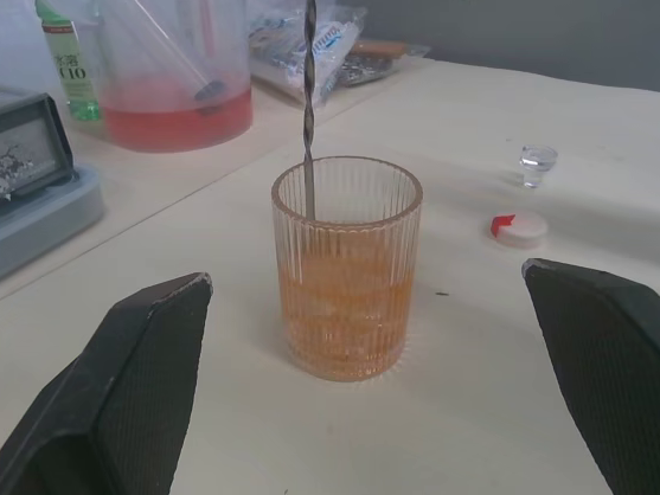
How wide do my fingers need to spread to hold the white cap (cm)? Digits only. 4
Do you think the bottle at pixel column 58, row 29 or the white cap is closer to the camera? white cap
